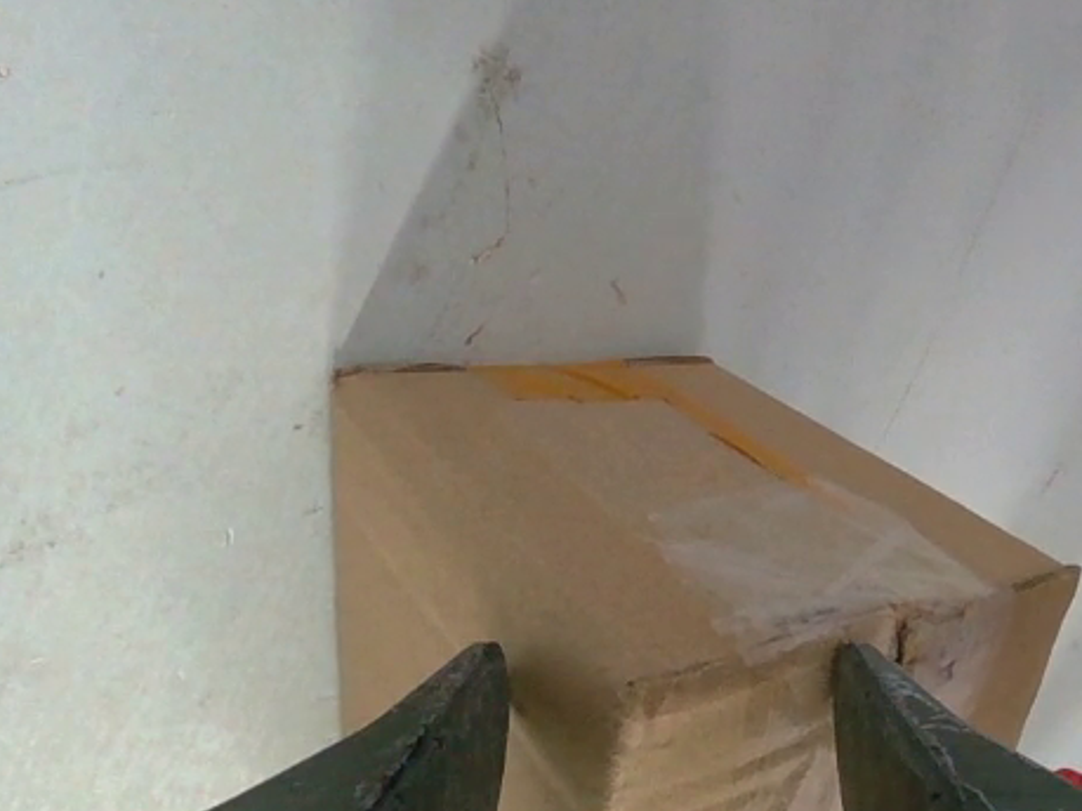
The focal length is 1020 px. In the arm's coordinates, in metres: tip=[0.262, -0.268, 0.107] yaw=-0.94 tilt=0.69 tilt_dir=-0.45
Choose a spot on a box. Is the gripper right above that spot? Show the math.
Box: at (604, 515)
Going straight down, the gripper lands at: (667, 667)
Gap right in the image ≈ 0.009 m (as if seen from straight overhead; perspective puts the point's pixel left of the landing spot)
Gap up in the image ≈ 0.009 m
Image right, in the arm's axes = (cos(yaw), sin(yaw)) = (cos(-0.94), sin(-0.94)) = (0.590, -0.808)
Image up, in the arm's axes = (-sin(yaw), cos(yaw)) = (0.808, 0.590)
Move = gap right · image right + gap up · image up = 0.009 · (0.590, -0.808) + 0.009 · (0.808, 0.590) = (0.013, -0.002) m
New position = tip + move = (0.262, -0.268) + (0.013, -0.002) = (0.275, -0.270) m
Length of the move = √(0.013² + (-0.002)²) = 0.013 m
Lined up (within 0.02 m)? 0.013 < 0.02, so yes
